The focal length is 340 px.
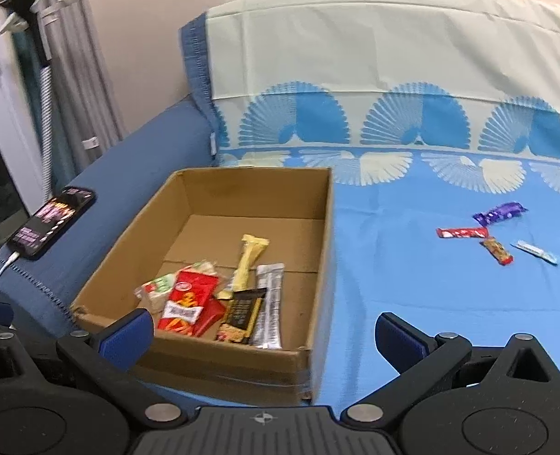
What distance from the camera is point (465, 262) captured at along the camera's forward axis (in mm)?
508

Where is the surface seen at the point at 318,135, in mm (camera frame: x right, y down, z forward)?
(95, -222, 810)

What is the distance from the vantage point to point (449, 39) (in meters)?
0.633

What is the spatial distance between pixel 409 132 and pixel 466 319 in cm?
49.0

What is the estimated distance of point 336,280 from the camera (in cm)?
51.8

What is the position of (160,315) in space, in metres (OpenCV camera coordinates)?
(-0.168, 0.124, 0.452)

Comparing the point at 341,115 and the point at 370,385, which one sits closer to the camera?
the point at 370,385

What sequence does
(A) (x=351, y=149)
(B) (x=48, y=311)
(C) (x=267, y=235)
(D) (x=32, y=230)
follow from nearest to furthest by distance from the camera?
(B) (x=48, y=311)
(D) (x=32, y=230)
(C) (x=267, y=235)
(A) (x=351, y=149)

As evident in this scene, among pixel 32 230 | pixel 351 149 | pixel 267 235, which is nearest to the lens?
pixel 32 230

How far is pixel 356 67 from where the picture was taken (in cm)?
71.8

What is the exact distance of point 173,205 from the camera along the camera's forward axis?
1.918 feet

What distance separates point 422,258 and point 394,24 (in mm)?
526

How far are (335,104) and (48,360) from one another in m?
0.790

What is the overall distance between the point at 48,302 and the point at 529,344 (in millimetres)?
467

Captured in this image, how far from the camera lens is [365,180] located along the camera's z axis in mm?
741

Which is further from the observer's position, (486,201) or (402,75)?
(402,75)

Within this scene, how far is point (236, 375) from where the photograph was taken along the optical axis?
327 mm

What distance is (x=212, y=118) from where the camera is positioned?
82.7 centimetres

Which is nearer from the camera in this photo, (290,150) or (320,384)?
(320,384)

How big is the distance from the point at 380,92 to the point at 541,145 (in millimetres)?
448

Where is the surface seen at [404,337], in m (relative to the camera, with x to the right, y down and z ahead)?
(0.042, 0.036, 0.105)

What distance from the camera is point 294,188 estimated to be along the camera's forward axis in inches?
22.72

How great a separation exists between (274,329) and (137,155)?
43.8 centimetres
